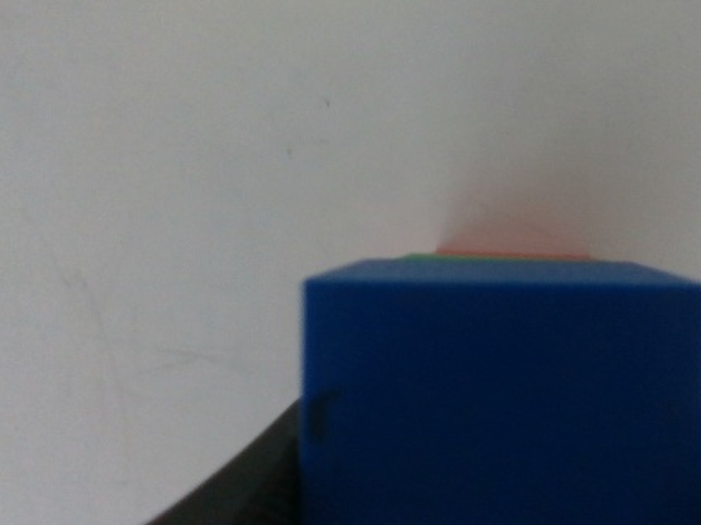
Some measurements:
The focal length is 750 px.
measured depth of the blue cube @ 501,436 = 9.7 centimeters
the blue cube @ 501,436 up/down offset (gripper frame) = 1.5 centimeters up
